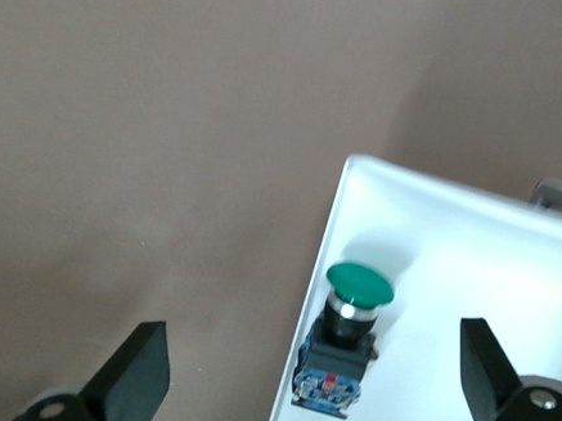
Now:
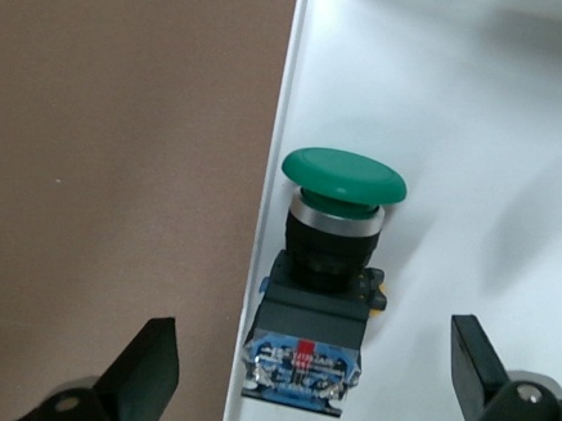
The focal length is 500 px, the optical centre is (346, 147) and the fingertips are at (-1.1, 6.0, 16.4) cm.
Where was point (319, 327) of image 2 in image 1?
[340, 367]
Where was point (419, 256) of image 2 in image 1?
[396, 327]
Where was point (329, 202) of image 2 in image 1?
[351, 299]
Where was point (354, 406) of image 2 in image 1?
[355, 413]
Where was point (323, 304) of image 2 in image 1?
[342, 354]
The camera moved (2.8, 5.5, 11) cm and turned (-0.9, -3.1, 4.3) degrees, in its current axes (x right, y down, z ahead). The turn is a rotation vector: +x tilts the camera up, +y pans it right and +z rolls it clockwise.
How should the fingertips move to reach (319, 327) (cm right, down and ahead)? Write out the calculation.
In image 1: (340, 367)
Lens distortion: small
Without the rotation = (340, 367) rotated by (0.9, 3.1, -4.3) degrees = (383, 357)
Disparity in x = 383 - 319 = 64 px
Pixels from centre = 383 - 346 = 37 px
Depth = (focal length × move right - pixels from centre × move ahead) / disparity = (500 × 2.8 - 37 × 11) / 64 = (1400 - 407) / 64 = 993 / 64 = 15.5 cm
Right of the camera = (x - centre x) × depth / focal length = (319 - 346) × 15.5 / 500 = -0.8 cm
Down from the camera = (y - centre y) × depth / focal length = (327 - 147) × 15.5 / 500 = 5.6 cm
From the fingertips = (right, down, depth) - fingertips = (-0.8, 5.6, 15.5) - (-1.1, 6.0, 16.4) = (0.3, -0.4, -0.9) cm
Is that point where the fingertips would close? yes
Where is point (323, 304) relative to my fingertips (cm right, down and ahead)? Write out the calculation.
In image 1: (342, 354)
Lens distortion: small
Without the rotation = (342, 354) rotated by (0.9, 3.1, -4.3) degrees = (384, 344)
Disparity in x = 384 - 323 = 61 px
Pixels from centre = 384 - 346 = 38 px
Depth = (focal length × move right - pixels from centre × move ahead) / disparity = (500 × 2.8 - 38 × 11) / 61 = (1400 - 418) / 61 = 982 / 61 = 16.1 cm
Right of the camera = (x - centre x) × depth / focal length = (323 - 346) × 16.1 / 500 = -0.7 cm
Down from the camera = (y - centre y) × depth / focal length = (304 - 147) × 16.1 / 500 = 5.1 cm
From the fingertips = (right, down, depth) - fingertips = (-0.7, 5.1, 16.1) - (-1.1, 6.0, 16.4) = (0.4, -0.9, -0.3) cm
Is that point where the fingertips would close? yes
